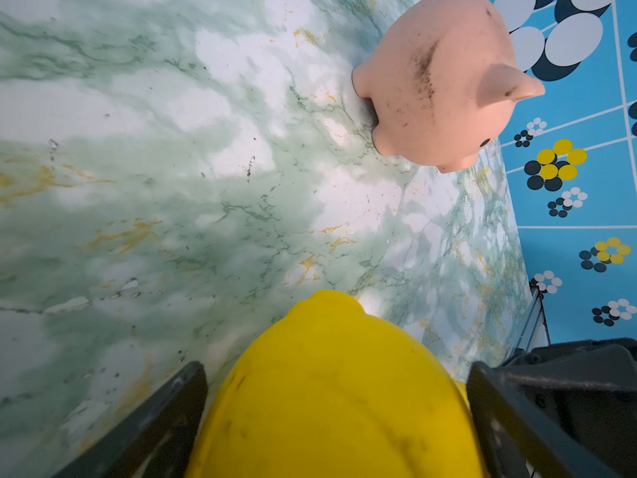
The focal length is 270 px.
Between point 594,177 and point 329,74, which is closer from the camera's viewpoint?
point 329,74

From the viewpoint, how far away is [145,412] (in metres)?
0.076

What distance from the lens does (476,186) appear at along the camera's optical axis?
369mm

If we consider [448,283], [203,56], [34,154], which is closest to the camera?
[34,154]

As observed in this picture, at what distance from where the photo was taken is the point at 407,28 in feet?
0.563

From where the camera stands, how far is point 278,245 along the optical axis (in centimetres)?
15.1

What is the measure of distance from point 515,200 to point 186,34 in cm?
65.6

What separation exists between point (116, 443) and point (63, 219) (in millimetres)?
72

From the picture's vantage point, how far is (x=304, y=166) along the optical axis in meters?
0.168

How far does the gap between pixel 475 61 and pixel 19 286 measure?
0.756 feet

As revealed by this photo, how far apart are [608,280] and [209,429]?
2.360ft

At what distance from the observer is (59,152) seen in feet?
0.317

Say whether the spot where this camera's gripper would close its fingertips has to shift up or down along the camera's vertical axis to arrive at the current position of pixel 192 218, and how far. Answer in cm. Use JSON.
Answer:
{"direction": "up", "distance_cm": 5.5}

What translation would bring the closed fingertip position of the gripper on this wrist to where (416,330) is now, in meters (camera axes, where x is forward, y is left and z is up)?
(0.134, -0.081, -0.027)

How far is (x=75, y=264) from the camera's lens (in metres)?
0.097

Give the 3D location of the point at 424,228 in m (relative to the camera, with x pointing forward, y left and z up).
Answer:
(0.259, -0.106, 0.011)

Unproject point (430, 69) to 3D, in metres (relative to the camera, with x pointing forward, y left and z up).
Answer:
(0.166, -0.073, 0.103)

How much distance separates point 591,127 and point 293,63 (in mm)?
589

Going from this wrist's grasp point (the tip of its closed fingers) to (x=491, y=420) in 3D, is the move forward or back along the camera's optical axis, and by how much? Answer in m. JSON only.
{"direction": "back", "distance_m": 0.017}

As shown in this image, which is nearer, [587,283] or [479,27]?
[479,27]

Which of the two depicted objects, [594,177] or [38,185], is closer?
[38,185]

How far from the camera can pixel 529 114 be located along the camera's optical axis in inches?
20.02

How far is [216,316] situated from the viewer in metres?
0.126

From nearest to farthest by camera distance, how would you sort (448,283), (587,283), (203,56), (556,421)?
(203,56)
(556,421)
(448,283)
(587,283)

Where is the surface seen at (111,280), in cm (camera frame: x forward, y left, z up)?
(10.3, 7.6, -1.4)

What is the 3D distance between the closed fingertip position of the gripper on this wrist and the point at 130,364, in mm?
74

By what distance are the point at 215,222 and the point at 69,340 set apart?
0.062 meters
